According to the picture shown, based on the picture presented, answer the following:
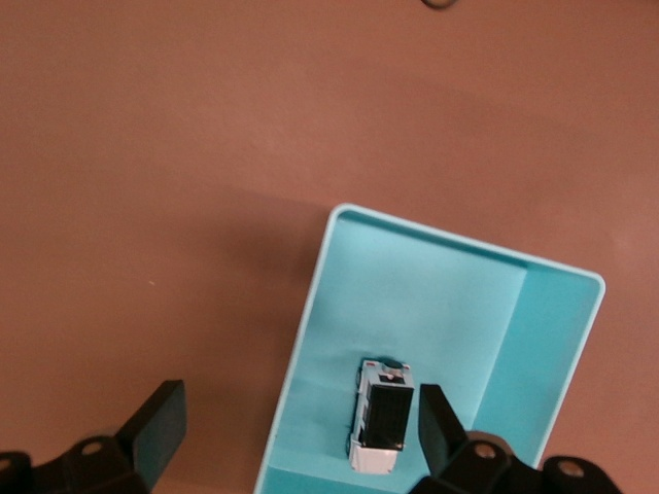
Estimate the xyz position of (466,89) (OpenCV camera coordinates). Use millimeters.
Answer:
(135, -160, 398)

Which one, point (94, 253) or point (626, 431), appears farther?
point (626, 431)

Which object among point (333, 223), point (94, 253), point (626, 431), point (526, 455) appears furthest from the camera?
point (626, 431)

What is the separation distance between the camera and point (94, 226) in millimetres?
391

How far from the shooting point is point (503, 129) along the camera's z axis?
0.41m

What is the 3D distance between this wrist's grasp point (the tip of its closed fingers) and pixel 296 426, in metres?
0.31

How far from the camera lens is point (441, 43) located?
389mm

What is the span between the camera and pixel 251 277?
410 millimetres

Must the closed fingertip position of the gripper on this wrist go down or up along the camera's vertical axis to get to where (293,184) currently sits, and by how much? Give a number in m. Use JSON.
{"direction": "up", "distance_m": 0.124}

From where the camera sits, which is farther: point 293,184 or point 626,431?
point 626,431

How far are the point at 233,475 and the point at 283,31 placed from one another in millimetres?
471

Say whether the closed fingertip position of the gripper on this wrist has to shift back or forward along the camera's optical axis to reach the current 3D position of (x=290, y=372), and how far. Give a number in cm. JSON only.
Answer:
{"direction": "forward", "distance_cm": 16.4}

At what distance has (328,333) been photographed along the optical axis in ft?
1.40

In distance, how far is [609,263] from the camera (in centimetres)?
43.7

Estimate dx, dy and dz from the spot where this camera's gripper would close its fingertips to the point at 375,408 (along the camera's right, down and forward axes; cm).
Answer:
(5.3, 9.5, 22.1)

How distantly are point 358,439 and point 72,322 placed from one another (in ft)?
1.04

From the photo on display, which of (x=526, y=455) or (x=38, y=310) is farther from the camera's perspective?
(x=38, y=310)

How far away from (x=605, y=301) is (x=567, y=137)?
189 millimetres

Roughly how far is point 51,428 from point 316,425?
281 mm

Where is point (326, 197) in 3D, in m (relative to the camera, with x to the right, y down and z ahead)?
(-0.005, -0.052, 0.403)

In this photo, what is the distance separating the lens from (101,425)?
0.42m

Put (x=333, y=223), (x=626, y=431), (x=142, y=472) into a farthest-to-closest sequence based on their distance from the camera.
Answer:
1. (x=626, y=431)
2. (x=333, y=223)
3. (x=142, y=472)

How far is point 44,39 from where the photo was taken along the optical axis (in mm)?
362

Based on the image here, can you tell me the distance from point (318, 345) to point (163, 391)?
297 mm

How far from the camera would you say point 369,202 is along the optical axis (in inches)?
16.04

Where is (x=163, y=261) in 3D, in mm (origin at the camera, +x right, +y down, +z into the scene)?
(-170, 13, 401)

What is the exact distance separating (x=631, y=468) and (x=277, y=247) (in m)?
0.50
